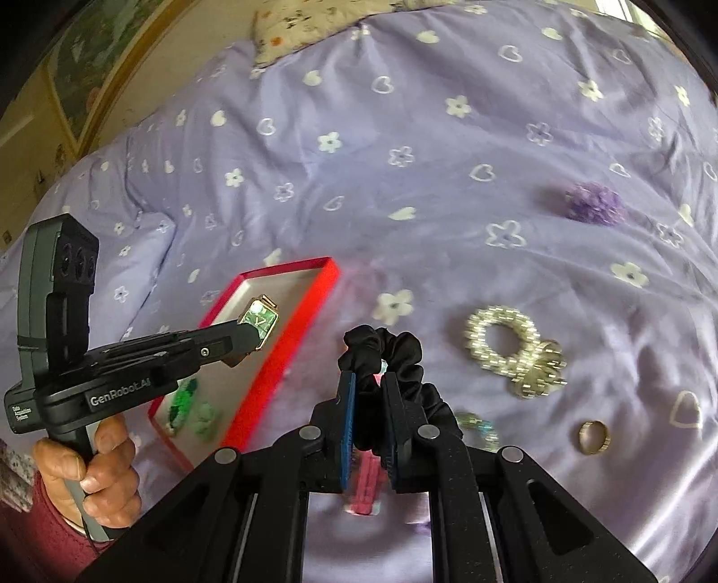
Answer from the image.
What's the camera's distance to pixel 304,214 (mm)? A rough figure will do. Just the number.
473

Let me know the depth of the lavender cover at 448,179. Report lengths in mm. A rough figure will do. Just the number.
368

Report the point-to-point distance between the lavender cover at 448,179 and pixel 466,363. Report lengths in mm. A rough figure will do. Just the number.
294

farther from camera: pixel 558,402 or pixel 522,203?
pixel 522,203

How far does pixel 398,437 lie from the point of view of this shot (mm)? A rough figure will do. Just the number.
76

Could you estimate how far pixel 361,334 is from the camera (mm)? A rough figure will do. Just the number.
137

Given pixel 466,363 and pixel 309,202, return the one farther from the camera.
pixel 309,202

